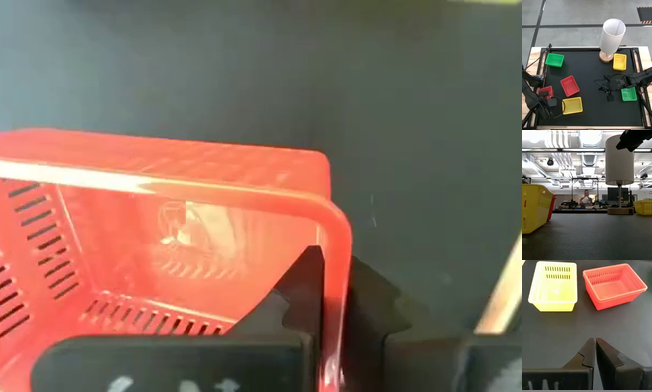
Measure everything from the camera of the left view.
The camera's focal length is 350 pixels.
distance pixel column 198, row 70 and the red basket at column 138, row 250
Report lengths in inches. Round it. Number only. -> 4
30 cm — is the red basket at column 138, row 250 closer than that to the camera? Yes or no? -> yes
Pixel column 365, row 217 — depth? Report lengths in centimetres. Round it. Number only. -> 24
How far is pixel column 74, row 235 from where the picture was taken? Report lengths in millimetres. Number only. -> 179
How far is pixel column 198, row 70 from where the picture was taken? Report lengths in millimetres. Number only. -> 220
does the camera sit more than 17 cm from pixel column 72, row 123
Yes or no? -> yes
